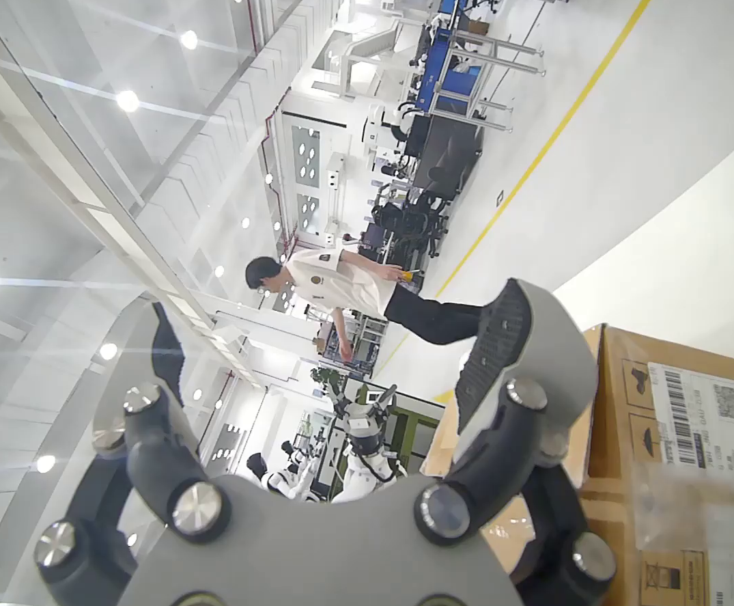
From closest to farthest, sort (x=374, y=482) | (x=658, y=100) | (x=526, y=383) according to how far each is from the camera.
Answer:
(x=526, y=383) → (x=374, y=482) → (x=658, y=100)

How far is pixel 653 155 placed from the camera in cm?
132.6

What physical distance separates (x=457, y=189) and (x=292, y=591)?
449.1 centimetres

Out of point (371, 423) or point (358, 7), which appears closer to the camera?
point (371, 423)

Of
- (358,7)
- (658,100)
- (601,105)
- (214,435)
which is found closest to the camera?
(658,100)

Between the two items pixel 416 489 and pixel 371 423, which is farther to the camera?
pixel 371 423

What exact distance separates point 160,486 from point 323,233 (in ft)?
20.644

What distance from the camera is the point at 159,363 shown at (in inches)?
3.52

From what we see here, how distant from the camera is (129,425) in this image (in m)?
0.070

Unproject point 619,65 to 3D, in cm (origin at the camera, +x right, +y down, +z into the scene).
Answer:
(132.3, -123.0, 161.6)

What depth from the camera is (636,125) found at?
4.744 feet

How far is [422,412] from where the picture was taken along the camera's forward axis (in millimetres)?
2017

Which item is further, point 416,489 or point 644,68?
point 644,68

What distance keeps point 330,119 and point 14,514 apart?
720.9cm

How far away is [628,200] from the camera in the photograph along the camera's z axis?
1.429m

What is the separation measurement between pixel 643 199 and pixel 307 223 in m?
5.460

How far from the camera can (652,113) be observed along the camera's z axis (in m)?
1.359

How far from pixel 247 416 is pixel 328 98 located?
615.3cm

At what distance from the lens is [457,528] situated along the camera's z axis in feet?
0.187

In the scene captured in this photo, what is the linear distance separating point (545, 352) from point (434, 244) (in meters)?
4.691

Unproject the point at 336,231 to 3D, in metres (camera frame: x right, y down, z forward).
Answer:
(-0.625, -1.340, 6.060)

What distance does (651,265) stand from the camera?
41.2 centimetres

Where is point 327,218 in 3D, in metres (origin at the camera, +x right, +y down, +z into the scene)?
(-0.788, -1.593, 6.011)
